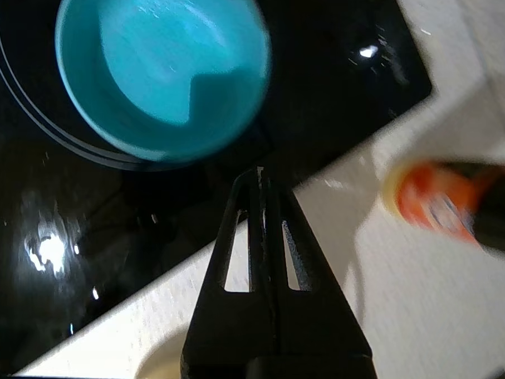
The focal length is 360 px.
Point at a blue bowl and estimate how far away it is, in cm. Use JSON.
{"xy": [161, 72], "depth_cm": 23.9}
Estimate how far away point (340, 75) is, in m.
0.271
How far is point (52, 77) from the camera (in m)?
0.230
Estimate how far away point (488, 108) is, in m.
0.302
